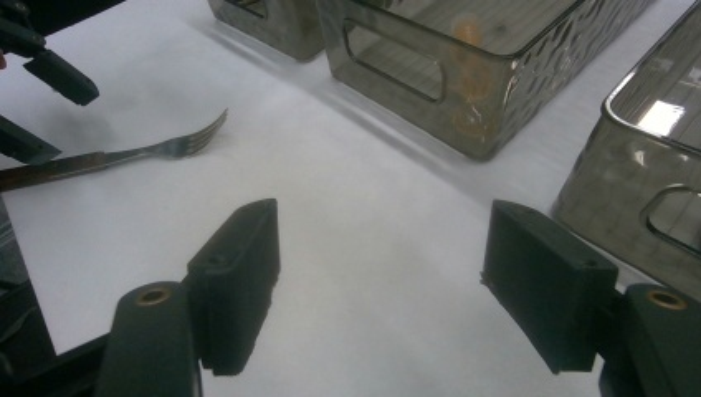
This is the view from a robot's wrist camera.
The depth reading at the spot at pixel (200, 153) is 267 mm.
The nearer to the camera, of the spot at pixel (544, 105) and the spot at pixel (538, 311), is the spot at pixel (538, 311).
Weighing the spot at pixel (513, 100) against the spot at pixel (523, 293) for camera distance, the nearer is the spot at pixel (523, 293).
